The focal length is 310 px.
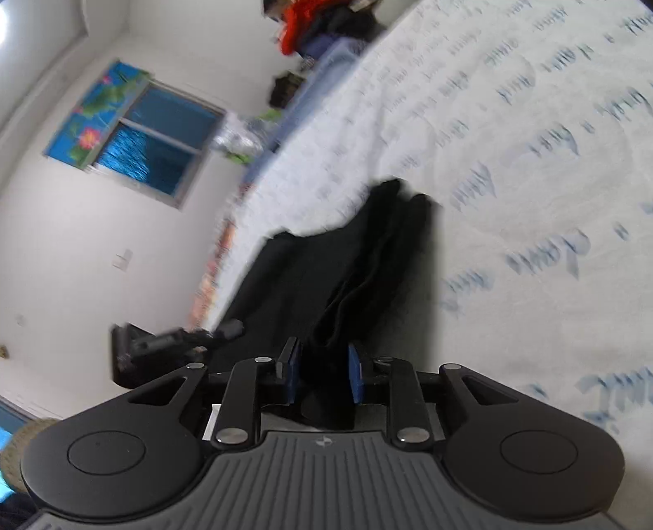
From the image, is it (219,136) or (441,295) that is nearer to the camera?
(441,295)

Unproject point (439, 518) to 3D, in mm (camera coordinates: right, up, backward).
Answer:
(19, -42, -35)

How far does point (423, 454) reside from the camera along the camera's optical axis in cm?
5.0

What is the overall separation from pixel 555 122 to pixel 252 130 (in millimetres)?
2727

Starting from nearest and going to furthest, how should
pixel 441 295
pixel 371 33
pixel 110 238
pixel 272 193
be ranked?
pixel 441 295 → pixel 272 193 → pixel 371 33 → pixel 110 238

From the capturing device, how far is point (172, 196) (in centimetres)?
246.4

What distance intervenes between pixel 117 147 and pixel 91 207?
2.042 ft

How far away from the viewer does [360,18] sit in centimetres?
141.1

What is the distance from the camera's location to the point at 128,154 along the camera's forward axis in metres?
2.295

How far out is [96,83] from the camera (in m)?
2.096

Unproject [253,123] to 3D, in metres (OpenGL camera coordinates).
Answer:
(-0.646, 1.269, -2.502)

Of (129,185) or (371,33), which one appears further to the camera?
(129,185)

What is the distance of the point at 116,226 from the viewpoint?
2.197 meters

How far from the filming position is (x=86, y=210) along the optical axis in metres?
2.068

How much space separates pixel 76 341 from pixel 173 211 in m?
1.444

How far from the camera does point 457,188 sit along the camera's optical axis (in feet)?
0.629

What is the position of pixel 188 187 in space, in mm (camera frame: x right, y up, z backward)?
(-1242, 707, -2536)

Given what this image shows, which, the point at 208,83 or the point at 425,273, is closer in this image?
the point at 425,273

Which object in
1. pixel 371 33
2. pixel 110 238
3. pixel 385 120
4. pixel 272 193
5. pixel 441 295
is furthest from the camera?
pixel 110 238

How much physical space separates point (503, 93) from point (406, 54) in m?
0.264

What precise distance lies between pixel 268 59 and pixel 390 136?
3.008m

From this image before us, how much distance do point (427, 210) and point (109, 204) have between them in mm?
2831

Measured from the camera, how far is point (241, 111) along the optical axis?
280.7cm
